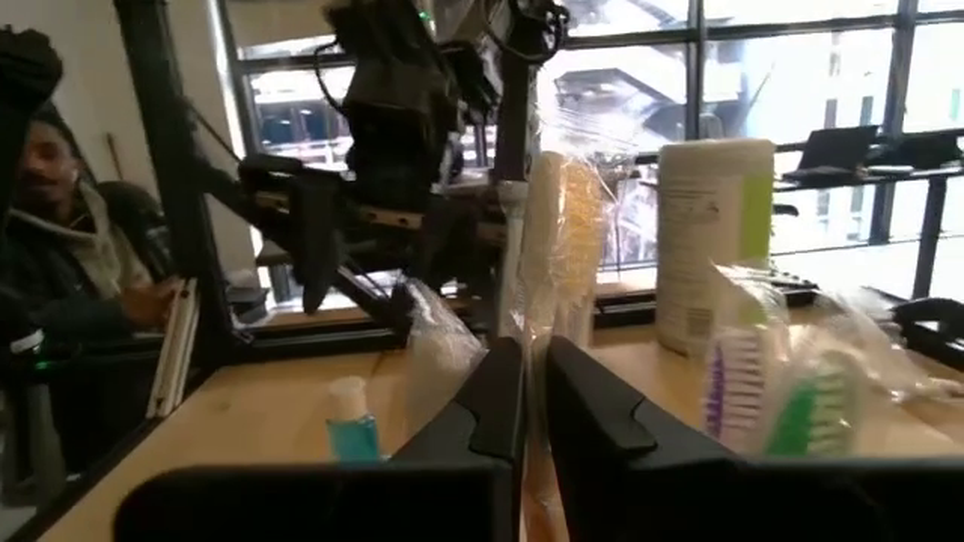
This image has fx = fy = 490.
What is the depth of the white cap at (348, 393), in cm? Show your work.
True size ≈ 2.6 cm
Edge pixels: (348, 377), (348, 420)
Size in pixels = 420 - 377 = 43 px
Depth = focal length · true size / size in pixels = 490 · 2.6 / 43 = 29.6 cm
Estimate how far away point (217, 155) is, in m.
0.529
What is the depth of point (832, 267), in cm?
325.5
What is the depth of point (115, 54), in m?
2.459
